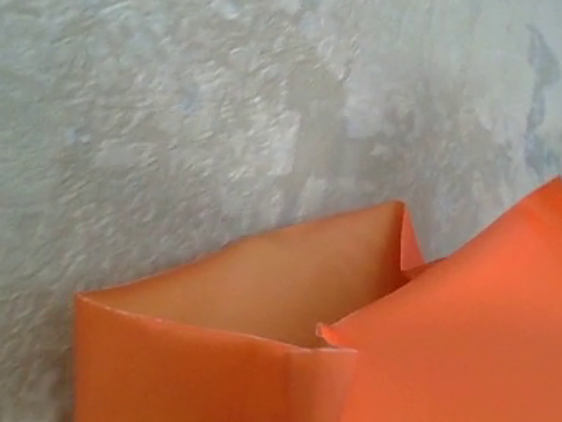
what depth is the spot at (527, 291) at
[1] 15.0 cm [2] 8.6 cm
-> [1] 15.0 cm
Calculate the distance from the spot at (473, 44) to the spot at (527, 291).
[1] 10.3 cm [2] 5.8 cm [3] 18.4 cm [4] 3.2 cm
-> [1] 10.3 cm
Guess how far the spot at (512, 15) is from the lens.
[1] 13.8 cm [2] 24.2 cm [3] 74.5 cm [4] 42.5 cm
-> [2] 24.2 cm
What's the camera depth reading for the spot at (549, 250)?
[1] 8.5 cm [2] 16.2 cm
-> [2] 16.2 cm
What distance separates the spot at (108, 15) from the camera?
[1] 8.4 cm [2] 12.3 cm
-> [2] 12.3 cm
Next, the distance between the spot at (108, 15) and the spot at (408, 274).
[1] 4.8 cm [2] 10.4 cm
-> [2] 10.4 cm
